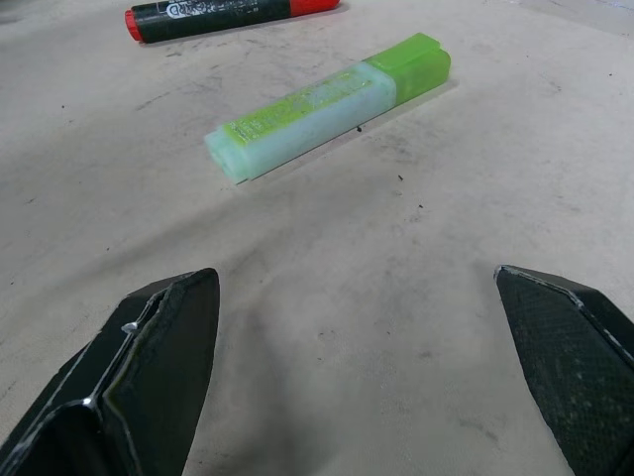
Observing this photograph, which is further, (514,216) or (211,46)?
(211,46)

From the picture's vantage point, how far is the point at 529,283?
0.278 ft

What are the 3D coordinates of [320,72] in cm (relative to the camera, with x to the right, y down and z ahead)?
(0.3, -7.9, 18.5)

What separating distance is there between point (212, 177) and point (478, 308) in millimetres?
99

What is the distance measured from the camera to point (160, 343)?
6.6 centimetres

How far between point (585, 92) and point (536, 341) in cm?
13.9

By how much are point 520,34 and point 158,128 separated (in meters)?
0.187

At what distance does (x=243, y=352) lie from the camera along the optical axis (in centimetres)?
10.0

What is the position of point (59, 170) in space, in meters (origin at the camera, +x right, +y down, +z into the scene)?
(-0.099, -0.027, 0.150)

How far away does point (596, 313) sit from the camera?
67 mm

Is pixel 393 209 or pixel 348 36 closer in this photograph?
pixel 393 209

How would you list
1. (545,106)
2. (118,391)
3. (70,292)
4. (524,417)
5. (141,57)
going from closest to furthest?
(118,391)
(524,417)
(70,292)
(545,106)
(141,57)

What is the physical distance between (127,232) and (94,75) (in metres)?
0.119

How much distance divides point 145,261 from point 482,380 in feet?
0.326

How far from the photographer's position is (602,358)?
0.208ft

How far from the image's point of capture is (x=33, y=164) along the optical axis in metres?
0.153

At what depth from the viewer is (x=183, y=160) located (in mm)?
150

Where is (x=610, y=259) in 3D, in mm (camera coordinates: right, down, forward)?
(87, 6, 113)

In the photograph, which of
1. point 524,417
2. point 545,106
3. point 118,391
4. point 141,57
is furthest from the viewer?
point 141,57

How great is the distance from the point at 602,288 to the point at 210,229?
0.382 ft

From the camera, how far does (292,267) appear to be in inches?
4.56

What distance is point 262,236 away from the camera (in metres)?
0.124

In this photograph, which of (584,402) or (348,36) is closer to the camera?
(584,402)
